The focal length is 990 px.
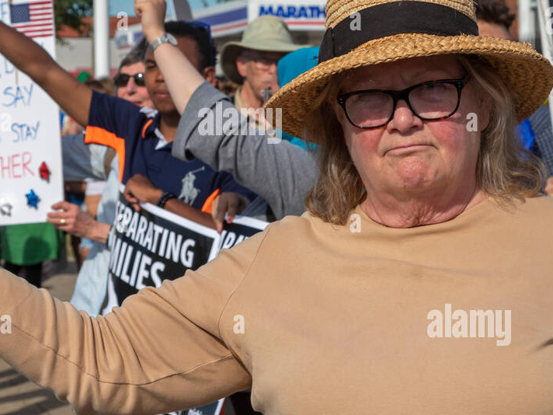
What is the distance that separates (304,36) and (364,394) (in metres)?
22.9

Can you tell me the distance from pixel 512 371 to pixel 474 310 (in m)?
0.12

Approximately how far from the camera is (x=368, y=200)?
1977 mm

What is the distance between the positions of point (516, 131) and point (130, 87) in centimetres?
367

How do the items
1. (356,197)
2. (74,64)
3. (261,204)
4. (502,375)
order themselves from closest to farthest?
(502,375) < (356,197) < (261,204) < (74,64)

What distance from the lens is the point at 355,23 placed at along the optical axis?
6.30 feet

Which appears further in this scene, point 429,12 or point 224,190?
point 224,190

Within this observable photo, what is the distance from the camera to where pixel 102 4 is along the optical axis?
12796mm

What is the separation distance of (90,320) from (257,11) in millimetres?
21994

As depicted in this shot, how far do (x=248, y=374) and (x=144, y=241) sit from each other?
1638 mm

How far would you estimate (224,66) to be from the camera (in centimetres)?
519

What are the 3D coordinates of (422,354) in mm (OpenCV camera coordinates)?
(247, 248, 1703)

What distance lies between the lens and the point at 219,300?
1.91 metres

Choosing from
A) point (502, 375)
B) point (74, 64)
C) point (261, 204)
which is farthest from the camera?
point (74, 64)

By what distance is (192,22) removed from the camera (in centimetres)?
390

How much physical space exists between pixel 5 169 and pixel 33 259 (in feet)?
6.15

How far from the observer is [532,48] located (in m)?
1.98

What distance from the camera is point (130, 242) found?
364 cm

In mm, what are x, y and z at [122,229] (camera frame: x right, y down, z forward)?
(-570, 82, 3668)

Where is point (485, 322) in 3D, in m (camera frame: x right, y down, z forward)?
(0.36, 0.20, 1.72)

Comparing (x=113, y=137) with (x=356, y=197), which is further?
(x=113, y=137)

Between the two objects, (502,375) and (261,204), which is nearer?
(502,375)

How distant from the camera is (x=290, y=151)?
2.96m
